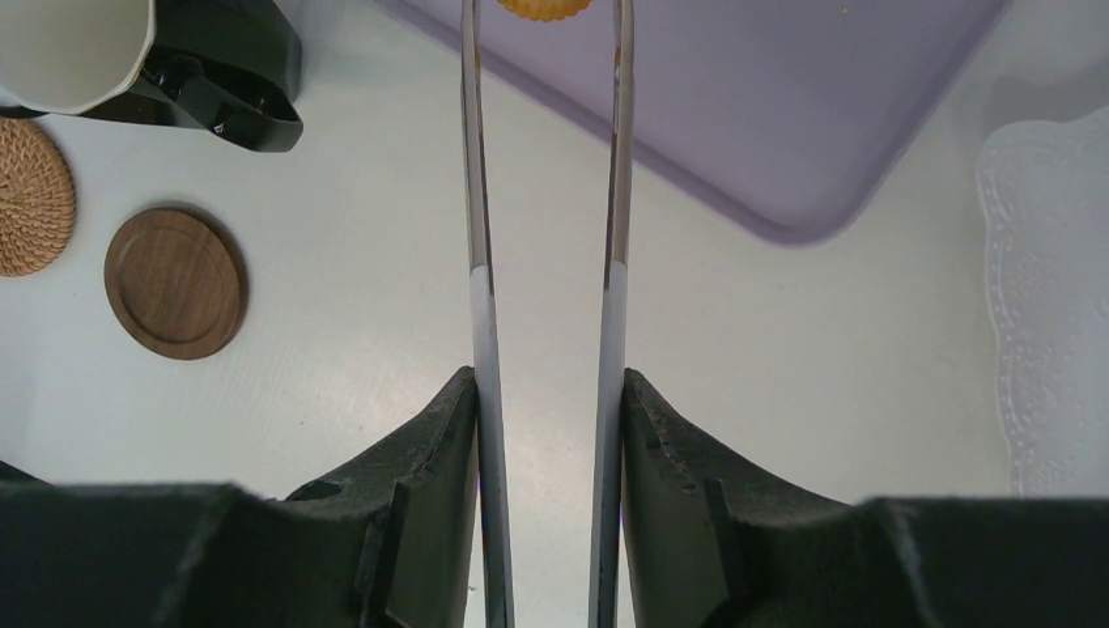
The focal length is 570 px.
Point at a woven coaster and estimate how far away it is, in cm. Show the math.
Pixel: (35, 183)
Endpoints: (37, 128), (37, 270)
Size in the image = 270 - 128 = 142 px
Physical size ≈ 8.3 cm
Distance = focal length * physical size / size in the image = 570 * 8.3 / 142 = 33.3 cm
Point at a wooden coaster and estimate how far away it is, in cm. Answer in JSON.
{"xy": [174, 275], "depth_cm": 32.4}
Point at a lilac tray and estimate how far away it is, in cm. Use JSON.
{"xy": [791, 88], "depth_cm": 26.5}
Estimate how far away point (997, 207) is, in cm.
26.1
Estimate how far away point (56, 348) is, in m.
0.351
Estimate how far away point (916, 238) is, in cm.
27.0
